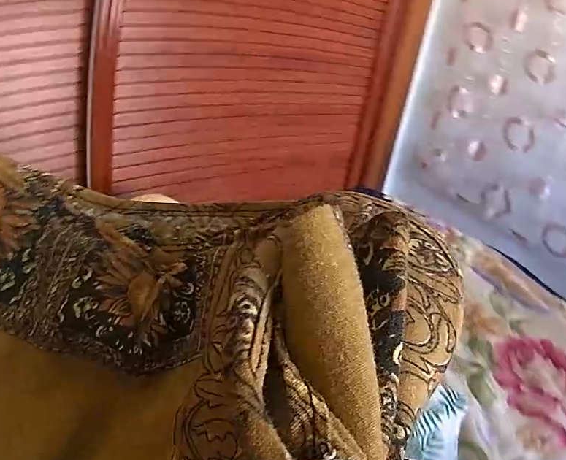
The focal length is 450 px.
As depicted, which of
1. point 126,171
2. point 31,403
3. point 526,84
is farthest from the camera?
point 526,84

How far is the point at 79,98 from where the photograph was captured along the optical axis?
623 millimetres

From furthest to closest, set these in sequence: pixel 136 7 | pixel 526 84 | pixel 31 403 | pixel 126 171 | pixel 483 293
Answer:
1. pixel 526 84
2. pixel 483 293
3. pixel 126 171
4. pixel 136 7
5. pixel 31 403

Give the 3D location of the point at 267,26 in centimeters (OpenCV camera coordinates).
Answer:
(-3.4, -37.2, 78.2)

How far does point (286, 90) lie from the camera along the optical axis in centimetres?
89.2

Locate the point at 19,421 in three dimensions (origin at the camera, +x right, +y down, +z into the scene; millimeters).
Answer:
(-111, 72, 156)

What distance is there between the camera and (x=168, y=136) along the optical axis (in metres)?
0.759

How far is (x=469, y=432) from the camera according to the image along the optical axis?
576mm

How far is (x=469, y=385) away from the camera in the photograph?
666mm

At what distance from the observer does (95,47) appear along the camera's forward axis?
590 mm

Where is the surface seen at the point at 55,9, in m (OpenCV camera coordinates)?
(-0.317, -0.319, 0.532)

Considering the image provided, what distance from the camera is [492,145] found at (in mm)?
1667

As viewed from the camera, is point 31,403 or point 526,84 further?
point 526,84

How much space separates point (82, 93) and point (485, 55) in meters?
1.539

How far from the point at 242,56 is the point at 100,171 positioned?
0.311 metres

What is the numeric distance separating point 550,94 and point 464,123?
1.278ft

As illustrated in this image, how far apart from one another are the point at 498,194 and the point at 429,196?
326 mm

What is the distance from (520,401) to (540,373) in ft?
0.402

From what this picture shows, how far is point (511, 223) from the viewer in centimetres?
165.3

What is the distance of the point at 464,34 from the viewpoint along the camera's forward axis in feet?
5.441

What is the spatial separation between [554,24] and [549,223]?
0.773 metres

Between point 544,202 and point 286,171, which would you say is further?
point 544,202

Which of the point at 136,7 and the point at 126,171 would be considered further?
the point at 126,171
